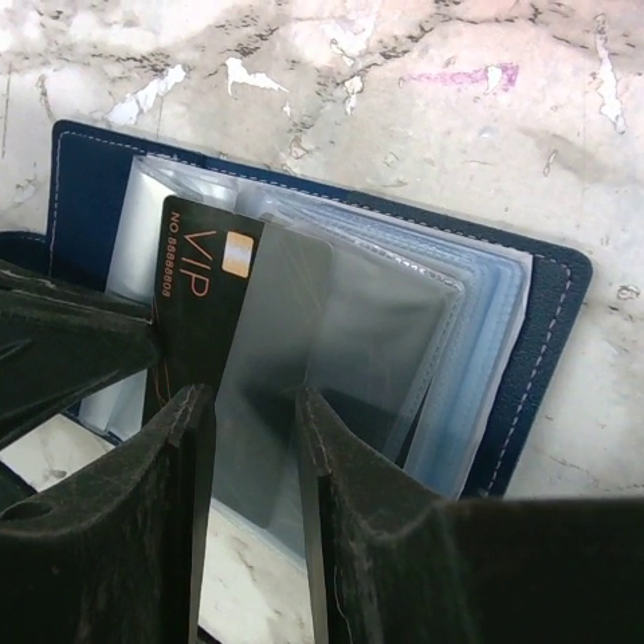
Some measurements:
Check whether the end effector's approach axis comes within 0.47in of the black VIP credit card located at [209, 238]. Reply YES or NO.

NO

